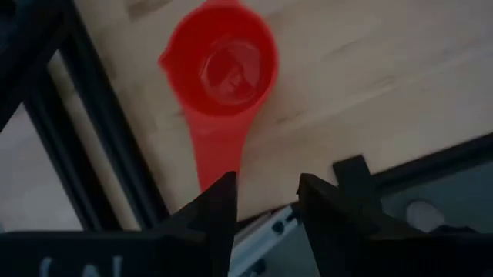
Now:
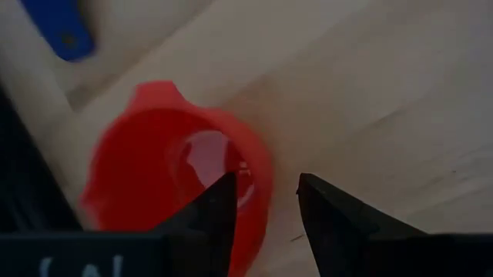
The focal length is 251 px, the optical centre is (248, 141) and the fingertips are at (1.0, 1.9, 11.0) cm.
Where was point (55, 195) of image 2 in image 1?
[106, 83]
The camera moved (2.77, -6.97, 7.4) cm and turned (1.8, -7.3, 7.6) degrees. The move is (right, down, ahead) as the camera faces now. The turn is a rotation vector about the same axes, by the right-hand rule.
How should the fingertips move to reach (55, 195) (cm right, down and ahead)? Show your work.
Same point in image 1: (106, 83)
Lens distortion: small
With the camera's turn undone = (106, 83) rotated by (-1.8, 7.3, -7.6) degrees = (141, 110)
Shift in x = 141 − 55 = 86 px
Pixels from centre = 141 − 248 = -107 px
Depth = (focal length × move right − pixels from centre × move ahead) ÷ shift = (251 × 2.77 − (-107) × 7.4) ÷ 86 = (695.27 − (-791.8)) ÷ 86 = 1487.07 ÷ 86 = 17.3 cm
Right of the camera ≈ -13.5 cm
Down from the camera ≈ 3.8 cm
Offset = (right, down, depth) − fingertips = (-13.5, 3.8, 17.3) − (1.0, 1.9, 11.0) = (-14.5, 1.9, 6.3) cm
Between the fingers? no
